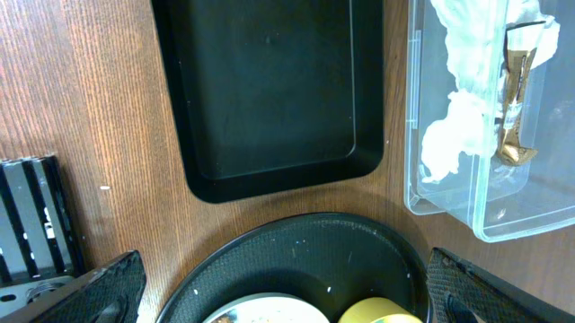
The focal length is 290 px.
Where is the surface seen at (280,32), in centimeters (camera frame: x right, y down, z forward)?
(-0.8, -12.3, 27.5)

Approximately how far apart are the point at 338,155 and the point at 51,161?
268 millimetres

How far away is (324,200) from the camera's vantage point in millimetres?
333

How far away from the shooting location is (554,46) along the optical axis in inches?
12.95

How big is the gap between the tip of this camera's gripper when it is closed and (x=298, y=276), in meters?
0.272

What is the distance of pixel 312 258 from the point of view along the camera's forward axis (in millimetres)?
345

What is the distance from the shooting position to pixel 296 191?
1.053 ft

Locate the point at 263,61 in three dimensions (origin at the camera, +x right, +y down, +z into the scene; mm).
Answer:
(-24, -96, 277)

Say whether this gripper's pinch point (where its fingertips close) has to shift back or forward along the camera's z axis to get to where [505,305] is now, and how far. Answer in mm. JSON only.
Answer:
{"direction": "back", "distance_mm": 33}

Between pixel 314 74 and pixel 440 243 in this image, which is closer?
pixel 314 74

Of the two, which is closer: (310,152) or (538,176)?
(310,152)

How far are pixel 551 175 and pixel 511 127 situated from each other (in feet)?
0.276

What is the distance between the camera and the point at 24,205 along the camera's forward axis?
239mm

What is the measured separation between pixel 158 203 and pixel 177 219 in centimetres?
2.5

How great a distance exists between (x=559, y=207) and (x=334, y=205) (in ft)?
0.759

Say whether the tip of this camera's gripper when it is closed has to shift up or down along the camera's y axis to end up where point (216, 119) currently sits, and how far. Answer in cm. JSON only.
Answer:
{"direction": "up", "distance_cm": 7.4}

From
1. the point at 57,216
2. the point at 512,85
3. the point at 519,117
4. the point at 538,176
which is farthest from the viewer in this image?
the point at 538,176

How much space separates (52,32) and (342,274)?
377mm

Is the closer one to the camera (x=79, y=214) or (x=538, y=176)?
(x=79, y=214)

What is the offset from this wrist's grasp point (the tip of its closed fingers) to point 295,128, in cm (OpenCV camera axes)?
(0.7, -6.8, 20.6)

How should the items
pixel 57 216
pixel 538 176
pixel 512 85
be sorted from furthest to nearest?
pixel 538 176 > pixel 512 85 > pixel 57 216

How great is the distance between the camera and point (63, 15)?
9.01 inches

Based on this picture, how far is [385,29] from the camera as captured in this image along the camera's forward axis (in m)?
0.304

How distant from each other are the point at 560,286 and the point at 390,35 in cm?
53.9

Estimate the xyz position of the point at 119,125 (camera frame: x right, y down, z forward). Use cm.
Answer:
(-15.1, -3.3, 25.9)

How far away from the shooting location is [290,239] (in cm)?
33.0

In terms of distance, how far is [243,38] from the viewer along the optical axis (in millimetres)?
267
